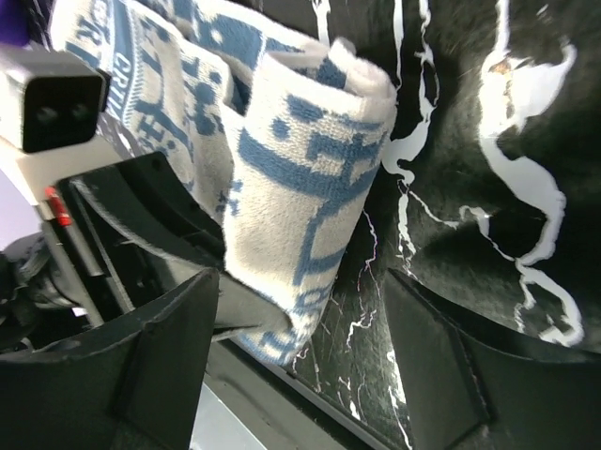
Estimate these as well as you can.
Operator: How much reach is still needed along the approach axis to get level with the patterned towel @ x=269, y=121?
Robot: 23 millimeters.
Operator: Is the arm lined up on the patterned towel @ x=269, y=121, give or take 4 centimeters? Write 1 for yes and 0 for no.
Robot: 0
